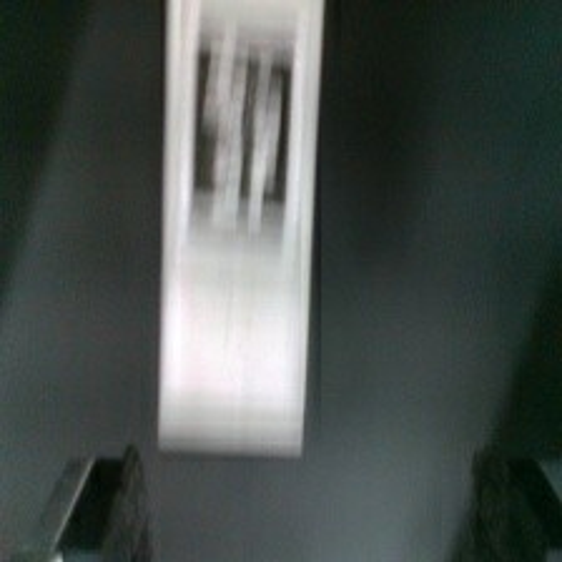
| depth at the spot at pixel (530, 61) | 11.4 centimeters |
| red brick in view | no |
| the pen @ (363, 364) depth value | not found |
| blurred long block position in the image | (244, 277) |
